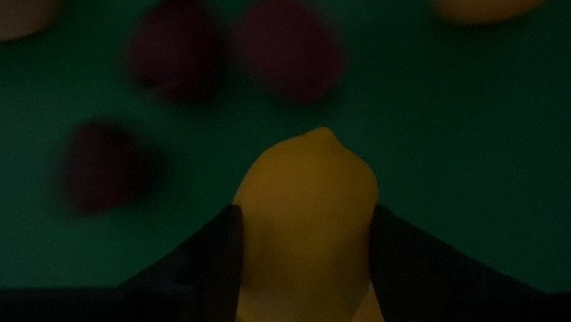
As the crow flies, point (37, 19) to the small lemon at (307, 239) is 36 centimetres.
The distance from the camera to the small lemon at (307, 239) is 10 centimetres.
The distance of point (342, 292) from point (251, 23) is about 18 centimetres.
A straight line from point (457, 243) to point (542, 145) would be 8 centimetres long.
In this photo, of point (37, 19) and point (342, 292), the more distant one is point (37, 19).
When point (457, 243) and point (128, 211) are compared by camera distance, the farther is point (128, 211).
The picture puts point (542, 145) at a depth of 22 centimetres.
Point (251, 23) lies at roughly 22 centimetres from the camera.
